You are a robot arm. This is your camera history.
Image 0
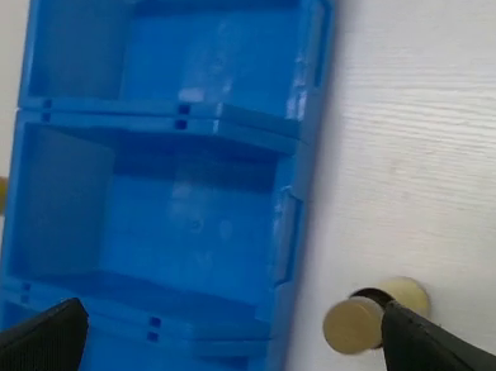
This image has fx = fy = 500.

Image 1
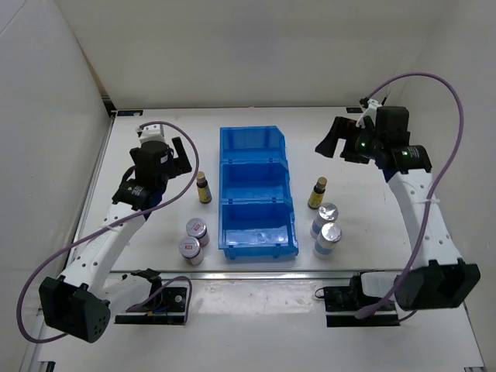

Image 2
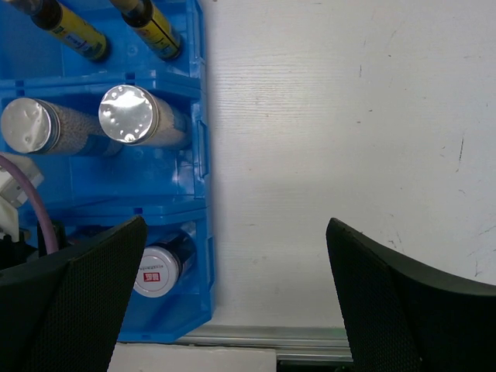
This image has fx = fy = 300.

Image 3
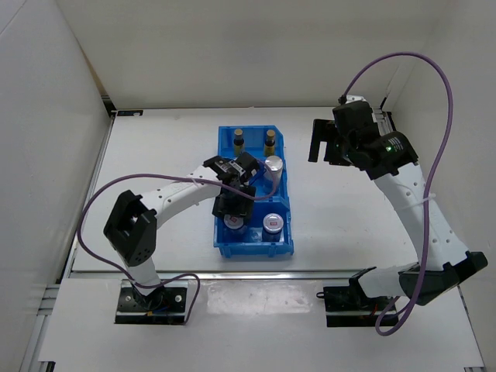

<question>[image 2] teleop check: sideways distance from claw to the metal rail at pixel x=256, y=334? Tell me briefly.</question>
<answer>Best guess: 1.8cm to the right.</answer>
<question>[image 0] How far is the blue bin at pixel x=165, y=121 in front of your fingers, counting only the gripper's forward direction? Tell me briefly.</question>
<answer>Looks like 21.5cm.</answer>
